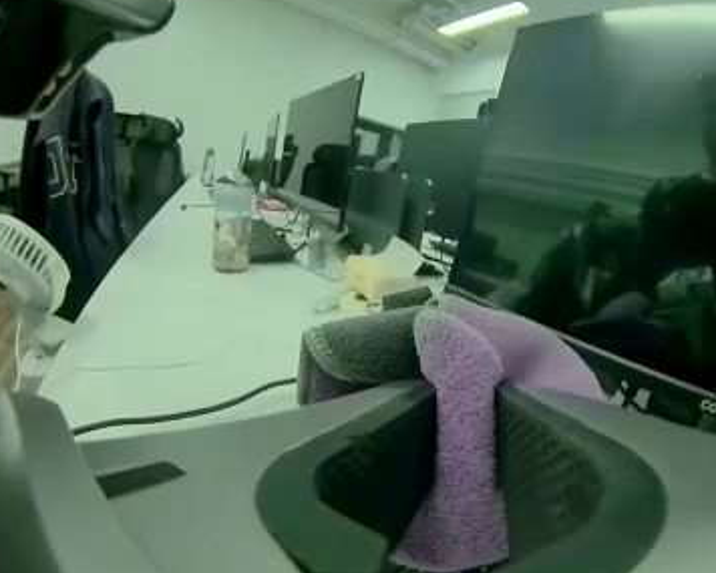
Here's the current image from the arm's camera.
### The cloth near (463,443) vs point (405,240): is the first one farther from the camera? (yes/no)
No.

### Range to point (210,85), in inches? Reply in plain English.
The depth of point (210,85) is 130.3 inches.

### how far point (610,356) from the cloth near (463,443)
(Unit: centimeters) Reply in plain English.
The distance separating point (610,356) and the cloth near (463,443) is roughly 19.1 centimeters.

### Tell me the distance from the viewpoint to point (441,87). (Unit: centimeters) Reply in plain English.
The z-distance from the camera to point (441,87) is 408.5 centimeters.

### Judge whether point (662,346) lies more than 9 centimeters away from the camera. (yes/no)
Yes.

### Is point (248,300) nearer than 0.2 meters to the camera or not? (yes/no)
No.

